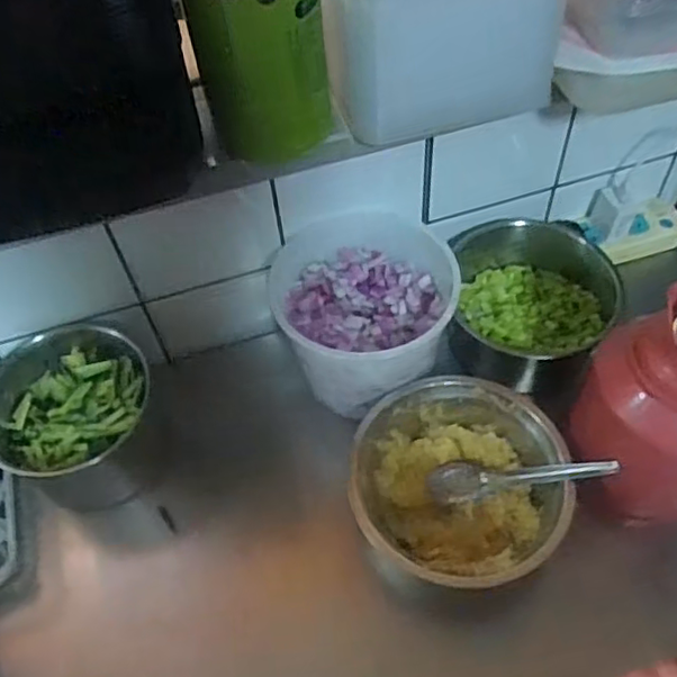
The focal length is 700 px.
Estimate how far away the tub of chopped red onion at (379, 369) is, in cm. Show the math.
Opposite edges: (359, 211), (359, 419)
Physical size ~ 20.5 cm
Size in the image = 419 - 211 = 208 px
Depth = focal length * physical size / size in the image = 700 * 20.5 / 208 = 69.0 cm
